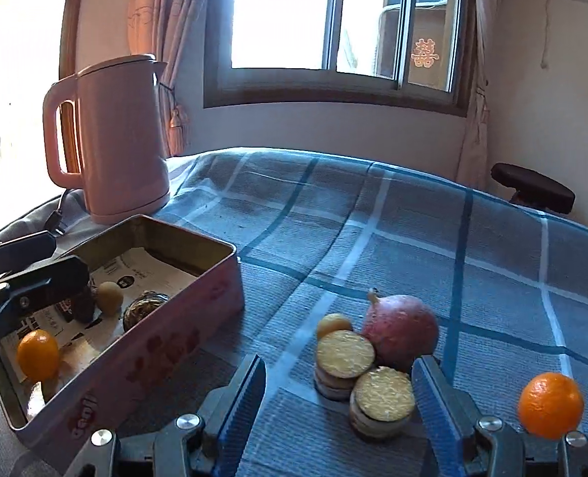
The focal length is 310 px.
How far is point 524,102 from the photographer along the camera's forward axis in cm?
170.2

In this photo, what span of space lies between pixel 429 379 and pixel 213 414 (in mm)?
70

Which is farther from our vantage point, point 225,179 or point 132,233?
point 225,179

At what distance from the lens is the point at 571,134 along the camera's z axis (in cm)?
145.1

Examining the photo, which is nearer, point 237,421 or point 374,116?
point 237,421

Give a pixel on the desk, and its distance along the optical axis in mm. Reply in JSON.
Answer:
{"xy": [435, 246], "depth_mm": 307}

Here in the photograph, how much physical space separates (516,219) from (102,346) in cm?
43.4

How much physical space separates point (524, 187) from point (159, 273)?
1.955 m

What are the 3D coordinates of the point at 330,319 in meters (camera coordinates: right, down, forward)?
(0.023, 0.053, 0.198)

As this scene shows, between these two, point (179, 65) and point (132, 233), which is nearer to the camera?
point (132, 233)

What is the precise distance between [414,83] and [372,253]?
182.6cm

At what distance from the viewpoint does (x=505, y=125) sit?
189.3cm

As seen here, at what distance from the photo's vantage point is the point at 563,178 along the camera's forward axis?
1588 millimetres

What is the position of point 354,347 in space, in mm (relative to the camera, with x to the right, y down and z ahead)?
(33, 61, 164)

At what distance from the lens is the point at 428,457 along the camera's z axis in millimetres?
123

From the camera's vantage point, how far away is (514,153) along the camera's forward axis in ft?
6.194

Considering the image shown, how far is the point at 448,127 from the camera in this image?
6.160 feet

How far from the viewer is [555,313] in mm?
216
